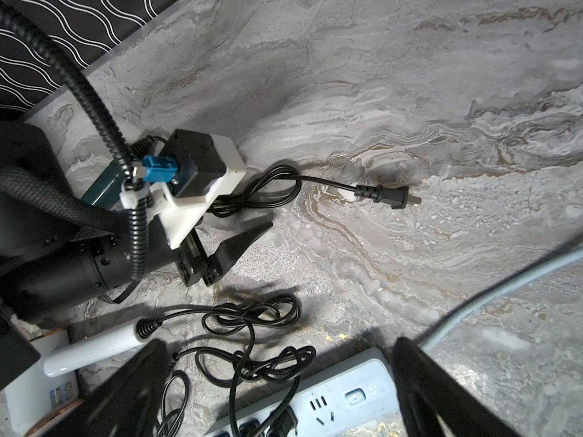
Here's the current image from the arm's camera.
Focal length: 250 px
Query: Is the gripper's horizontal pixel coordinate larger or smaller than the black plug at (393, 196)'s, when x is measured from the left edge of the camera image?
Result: smaller
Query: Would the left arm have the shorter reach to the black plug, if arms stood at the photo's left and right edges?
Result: no
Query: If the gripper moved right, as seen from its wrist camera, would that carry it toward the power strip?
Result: yes
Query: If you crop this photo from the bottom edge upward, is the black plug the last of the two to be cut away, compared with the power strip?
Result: yes
